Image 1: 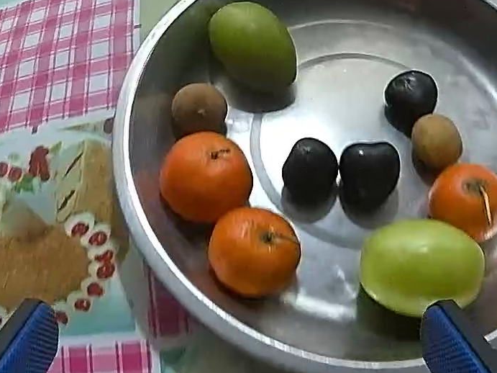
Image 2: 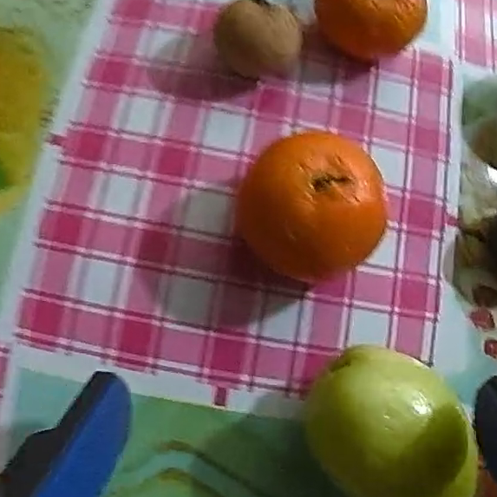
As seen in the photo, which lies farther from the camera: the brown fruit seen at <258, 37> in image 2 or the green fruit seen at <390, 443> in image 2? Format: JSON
{"value": "brown fruit"}
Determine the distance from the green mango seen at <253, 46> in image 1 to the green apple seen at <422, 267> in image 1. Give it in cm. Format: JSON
{"value_cm": 13}
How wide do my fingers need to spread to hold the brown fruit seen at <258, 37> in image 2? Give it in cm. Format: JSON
{"value_cm": 3}
